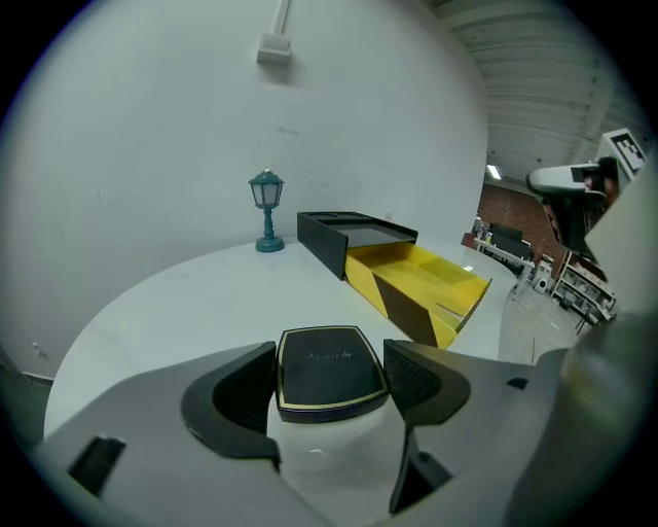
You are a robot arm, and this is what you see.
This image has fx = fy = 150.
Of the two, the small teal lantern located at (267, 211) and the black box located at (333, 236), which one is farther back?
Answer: small teal lantern
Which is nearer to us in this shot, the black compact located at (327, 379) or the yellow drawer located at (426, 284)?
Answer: black compact
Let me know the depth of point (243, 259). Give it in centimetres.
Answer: 32.2
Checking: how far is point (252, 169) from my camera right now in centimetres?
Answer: 35.8
